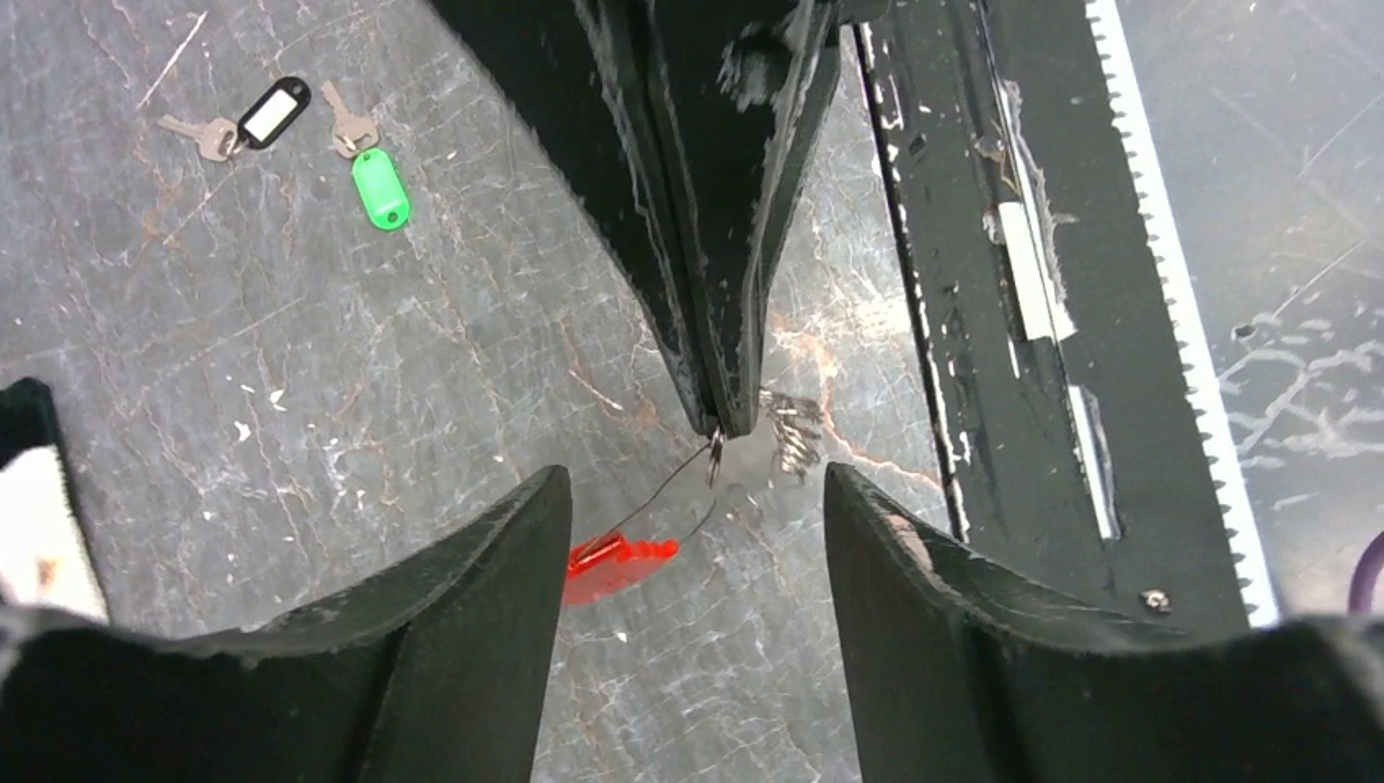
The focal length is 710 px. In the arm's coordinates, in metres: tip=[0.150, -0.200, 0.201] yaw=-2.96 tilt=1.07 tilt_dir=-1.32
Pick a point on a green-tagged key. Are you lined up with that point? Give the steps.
Green-tagged key: pixel (372, 170)
Spot straight below the gripper: (752, 503)
Gap right in the picture ≈ -0.202 m
Gap up in the picture ≈ 0.181 m
Picture right, in the arm's axes = (cos(yaw), sin(yaw)) = (cos(-2.96), sin(-2.96)) = (-0.984, -0.181)
Picture up, in the arm's axes = (-sin(yaw), cos(yaw)) = (0.181, -0.984)
Move = gap right * picture right + gap up * picture up = -0.202 * (-0.984, -0.181) + 0.181 * (0.181, -0.984) = (0.232, -0.142) m
New position = tip + move = (0.150, -0.200) + (0.232, -0.142) = (0.382, -0.342) m
Length of the move = sqrt(0.232^2 + (-0.142)^2) = 0.272 m
Lined up (within 0.02 m)? 0.272 >= 0.02, so no
